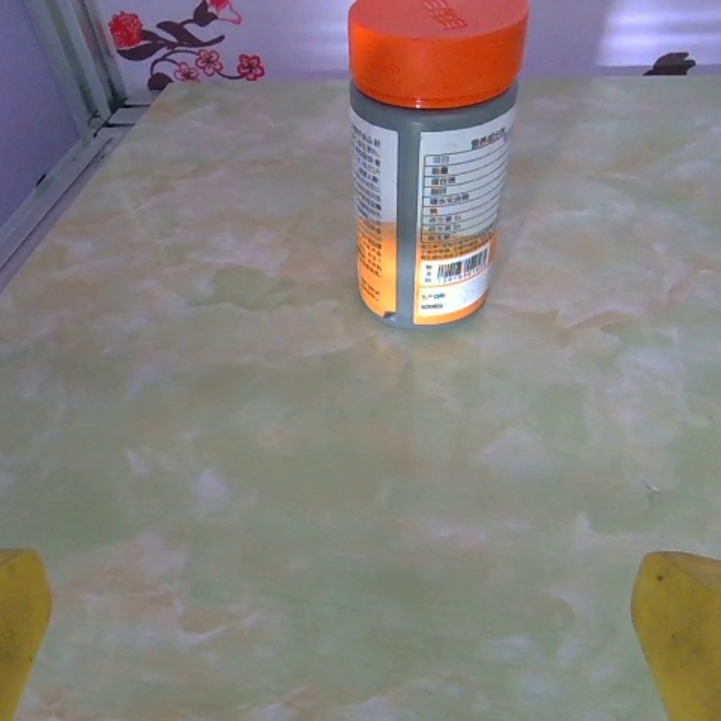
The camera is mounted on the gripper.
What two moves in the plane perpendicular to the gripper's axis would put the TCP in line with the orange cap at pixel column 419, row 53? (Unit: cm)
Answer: It's 2 cm right and 7 cm up.
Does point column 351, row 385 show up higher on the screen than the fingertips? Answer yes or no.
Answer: Yes.
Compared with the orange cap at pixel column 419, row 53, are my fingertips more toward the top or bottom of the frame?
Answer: The fingertips are nearer the bottom of the frame than the orange cap at pixel column 419, row 53.
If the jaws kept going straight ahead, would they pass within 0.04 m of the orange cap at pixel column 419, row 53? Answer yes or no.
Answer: no
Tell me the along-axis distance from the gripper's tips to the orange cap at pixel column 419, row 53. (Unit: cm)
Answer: The orange cap at pixel column 419, row 53: 11 cm.
